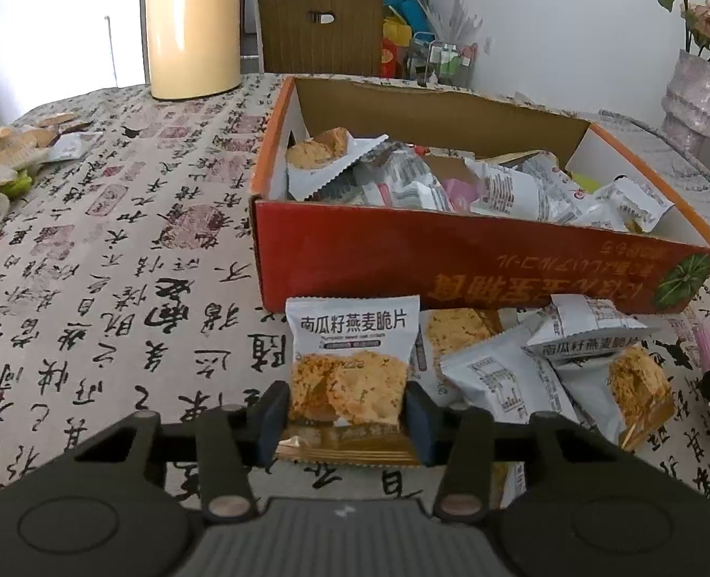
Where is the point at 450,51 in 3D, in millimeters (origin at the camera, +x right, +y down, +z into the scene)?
(481, -1182, 1688)

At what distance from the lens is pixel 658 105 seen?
71.5 cm

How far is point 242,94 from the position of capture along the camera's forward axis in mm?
489

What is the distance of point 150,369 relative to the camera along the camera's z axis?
17.6 centimetres

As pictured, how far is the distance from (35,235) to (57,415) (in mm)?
181

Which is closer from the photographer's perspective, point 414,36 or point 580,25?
point 580,25

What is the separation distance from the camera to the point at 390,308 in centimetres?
13.9

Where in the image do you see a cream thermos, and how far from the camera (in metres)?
(193, 18), 0.407 metres

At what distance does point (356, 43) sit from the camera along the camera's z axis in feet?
3.455

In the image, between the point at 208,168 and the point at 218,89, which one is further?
the point at 218,89

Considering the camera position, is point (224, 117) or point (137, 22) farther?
point (137, 22)

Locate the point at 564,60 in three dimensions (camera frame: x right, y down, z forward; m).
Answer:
(0.743, -0.804, 1.083)

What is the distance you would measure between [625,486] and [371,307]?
10.0 centimetres

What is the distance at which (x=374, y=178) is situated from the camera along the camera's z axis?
0.715ft

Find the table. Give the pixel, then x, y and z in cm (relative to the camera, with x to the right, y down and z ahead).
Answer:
(116, 283), at (-14.8, -0.3, 21.5)

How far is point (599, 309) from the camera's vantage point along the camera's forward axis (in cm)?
18.0

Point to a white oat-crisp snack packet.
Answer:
(349, 358)

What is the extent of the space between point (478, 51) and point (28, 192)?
208.2 centimetres

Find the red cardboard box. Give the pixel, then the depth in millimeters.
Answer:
(461,262), 191 millimeters

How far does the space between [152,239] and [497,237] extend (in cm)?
21.9

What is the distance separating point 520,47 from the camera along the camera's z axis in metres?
1.349
